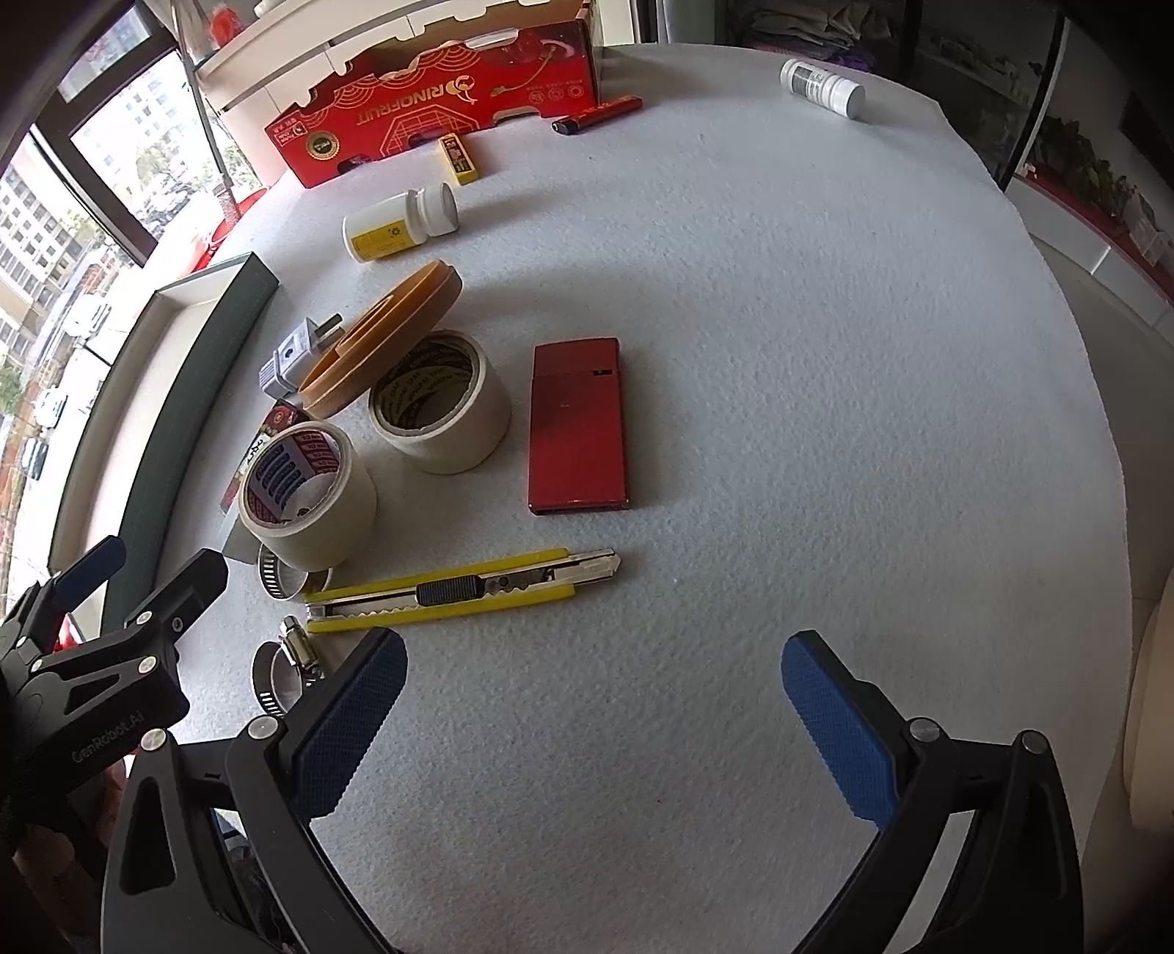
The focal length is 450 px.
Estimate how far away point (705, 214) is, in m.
0.20
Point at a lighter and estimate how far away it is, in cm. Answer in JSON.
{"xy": [599, 114], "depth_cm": 24.2}
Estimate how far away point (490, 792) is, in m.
0.13
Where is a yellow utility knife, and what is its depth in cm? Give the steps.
Pixel: (463, 588)
Endpoints: (458, 567), (466, 614)
Size in the image = √((466 - 458)² + (614 - 567)²) = 48 px
Actual size ≈ 1.6 cm
Distance from the camera = focal length × actual size / size in the image = 450 × 1.6 / 48 = 15.0 cm
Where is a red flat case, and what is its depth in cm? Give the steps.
Pixel: (578, 426)
Endpoints: (529, 428), (624, 422)
Size in the image = √((624 - 529)² + (428 - 422)²) = 95 px
Actual size ≈ 3.4 cm
Distance from the camera = focal length × actual size / size in the image = 450 × 3.4 / 95 = 16.1 cm
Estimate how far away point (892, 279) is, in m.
0.17
